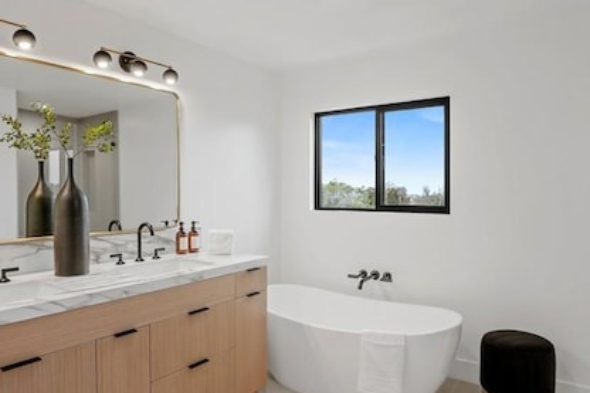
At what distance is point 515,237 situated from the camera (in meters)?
3.06

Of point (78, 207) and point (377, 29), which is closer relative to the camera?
point (78, 207)

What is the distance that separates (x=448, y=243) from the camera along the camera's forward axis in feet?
10.8

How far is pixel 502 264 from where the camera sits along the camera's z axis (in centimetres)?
310

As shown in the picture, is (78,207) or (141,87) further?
(141,87)

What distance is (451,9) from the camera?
2.75m

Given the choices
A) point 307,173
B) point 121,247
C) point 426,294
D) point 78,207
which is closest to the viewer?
point 78,207

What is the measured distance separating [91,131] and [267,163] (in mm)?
1757

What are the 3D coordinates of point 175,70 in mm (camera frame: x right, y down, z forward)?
(-866, -906, 3026)

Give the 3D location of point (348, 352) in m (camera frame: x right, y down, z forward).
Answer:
(0.33, 0.97, 2.68)

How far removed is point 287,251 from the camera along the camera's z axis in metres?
4.12

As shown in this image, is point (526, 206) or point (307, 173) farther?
point (307, 173)

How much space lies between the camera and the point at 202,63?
128 inches

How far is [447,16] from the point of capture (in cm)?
286

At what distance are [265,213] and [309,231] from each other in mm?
443

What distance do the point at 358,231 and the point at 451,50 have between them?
1597 millimetres

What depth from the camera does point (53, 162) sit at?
233 centimetres

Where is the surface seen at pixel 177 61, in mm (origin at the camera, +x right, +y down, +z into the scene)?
(-852, -974, 3051)

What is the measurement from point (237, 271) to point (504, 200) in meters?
1.94

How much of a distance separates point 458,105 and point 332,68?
116 cm

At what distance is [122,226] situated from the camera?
2705mm

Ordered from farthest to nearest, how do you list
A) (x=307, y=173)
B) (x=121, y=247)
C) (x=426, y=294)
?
(x=307, y=173) > (x=426, y=294) > (x=121, y=247)

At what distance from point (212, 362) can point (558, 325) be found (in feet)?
7.45
